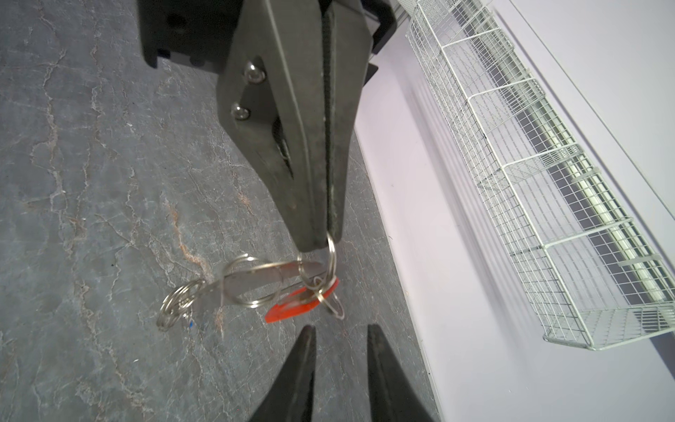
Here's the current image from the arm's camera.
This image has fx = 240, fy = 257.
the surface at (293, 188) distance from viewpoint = 95 mm
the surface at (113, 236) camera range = 264 mm
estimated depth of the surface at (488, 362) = 467 mm
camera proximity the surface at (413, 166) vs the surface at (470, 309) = the surface at (470, 309)
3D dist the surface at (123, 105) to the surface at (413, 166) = 568 mm
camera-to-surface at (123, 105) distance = 326 mm
